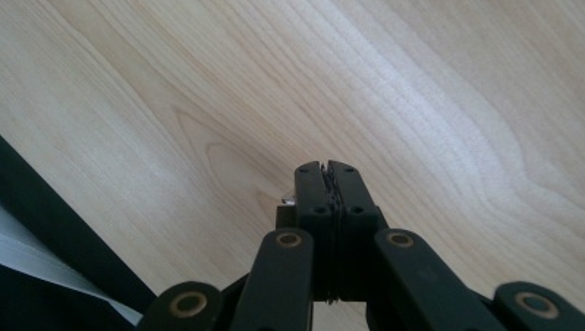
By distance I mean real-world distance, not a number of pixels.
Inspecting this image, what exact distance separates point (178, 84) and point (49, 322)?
234mm

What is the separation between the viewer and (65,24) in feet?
0.66

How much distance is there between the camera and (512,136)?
17.9 centimetres

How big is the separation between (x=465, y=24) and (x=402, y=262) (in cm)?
16.8

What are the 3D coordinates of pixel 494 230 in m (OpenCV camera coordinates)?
(0.120, 0.039, 0.186)

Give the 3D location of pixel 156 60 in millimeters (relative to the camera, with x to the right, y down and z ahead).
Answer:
(-84, -65, 198)

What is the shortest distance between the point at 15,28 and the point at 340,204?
24.4 centimetres

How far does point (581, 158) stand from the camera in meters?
0.18

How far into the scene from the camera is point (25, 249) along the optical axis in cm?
26.6

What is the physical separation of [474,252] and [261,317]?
18.2 centimetres

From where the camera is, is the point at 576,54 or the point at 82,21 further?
the point at 82,21

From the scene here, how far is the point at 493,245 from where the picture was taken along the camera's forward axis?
18.7 centimetres

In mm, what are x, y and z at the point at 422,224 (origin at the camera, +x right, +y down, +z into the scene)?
(79, 36, 190)

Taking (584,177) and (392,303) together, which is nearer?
(392,303)

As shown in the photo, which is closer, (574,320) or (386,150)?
(574,320)

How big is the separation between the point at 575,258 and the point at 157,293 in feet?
0.85

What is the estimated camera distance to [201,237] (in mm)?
206

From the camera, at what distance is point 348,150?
19.1 centimetres

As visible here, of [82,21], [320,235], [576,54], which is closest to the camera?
[320,235]

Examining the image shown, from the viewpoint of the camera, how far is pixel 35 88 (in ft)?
0.68

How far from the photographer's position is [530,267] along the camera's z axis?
18.6cm

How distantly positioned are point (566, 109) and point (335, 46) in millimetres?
134

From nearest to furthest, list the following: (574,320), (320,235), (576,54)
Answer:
(574,320), (320,235), (576,54)
